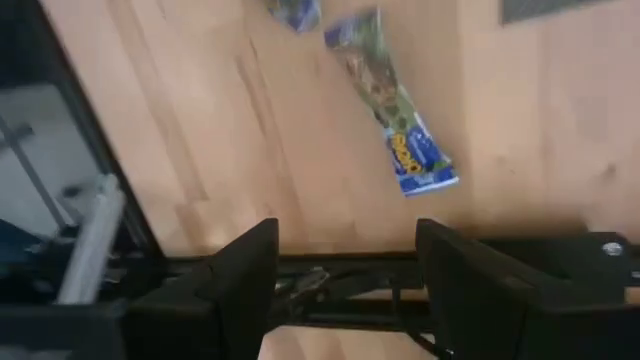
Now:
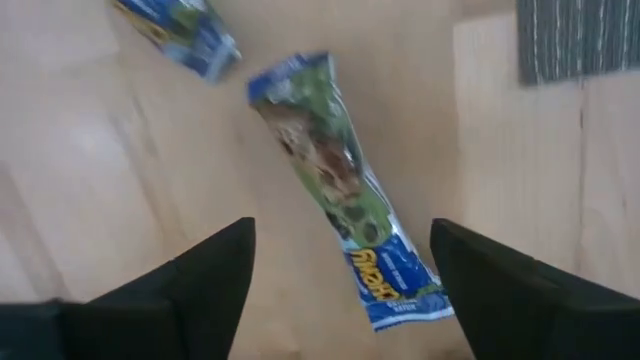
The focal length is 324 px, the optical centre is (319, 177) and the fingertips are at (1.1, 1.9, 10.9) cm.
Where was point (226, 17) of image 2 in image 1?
out of view
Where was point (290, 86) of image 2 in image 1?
[352, 32]
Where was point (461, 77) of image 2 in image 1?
[462, 20]
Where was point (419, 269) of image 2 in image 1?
[434, 149]
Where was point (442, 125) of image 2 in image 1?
[450, 52]
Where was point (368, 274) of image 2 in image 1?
[401, 152]
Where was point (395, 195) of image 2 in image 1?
[420, 102]
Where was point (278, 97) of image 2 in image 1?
[344, 39]
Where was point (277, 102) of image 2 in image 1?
[343, 42]
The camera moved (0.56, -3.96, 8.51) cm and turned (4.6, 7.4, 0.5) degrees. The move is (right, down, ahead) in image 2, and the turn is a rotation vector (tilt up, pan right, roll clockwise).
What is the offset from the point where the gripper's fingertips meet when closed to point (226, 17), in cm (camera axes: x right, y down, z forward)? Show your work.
Match in image 1: out of view, so can't triangulate
Depth: about 13.2 cm
Right of the camera = (x - centre x) * depth / focal length = (226 - 319) * 13.2 / 324 = -3.8 cm
Down from the camera = (y - centre y) * depth / focal length = (17 - 177) * 13.2 / 324 = -6.5 cm
From the fingertips = (right, down, depth) - fingertips = (-3.8, -6.5, 13.2) - (1.1, 1.9, 10.9) = (-4.9, -8.4, 2.3) cm
Would the fingertips close on that exact spot? no
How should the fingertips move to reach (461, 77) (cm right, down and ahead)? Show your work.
Match in image 1: (462, 20)
Lens distortion: small
Corrected for the turn = (462, 20) rotated by (-4.6, -7.4, -0.5) degrees = (409, 56)
Disparity in x = 409 - 461 = -52 px
Pixels from centre = 409 - 319 = 90 px
Depth = (focal length * move right - pixels from centre * move ahead) / disparity = (324 * 0.56 - 90 * 8.51) / (-52) = (181.44 - 765.9) / (-52) = -584.46 / (-52) = 11.2 cm
Right of the camera = (x - centre x) * depth / focal length = (461 - 319) * 11.2 / 324 = 4.9 cm
Down from the camera = (y - centre y) * depth / focal length = (77 - 177) * 11.2 / 324 = -3.5 cm
From the fingertips = (right, down, depth) - fingertips = (4.9, -3.5, 11.2) - (1.1, 1.9, 10.9) = (3.8, -5.4, 0.3) cm
Would the fingertips close on that exact spot? no
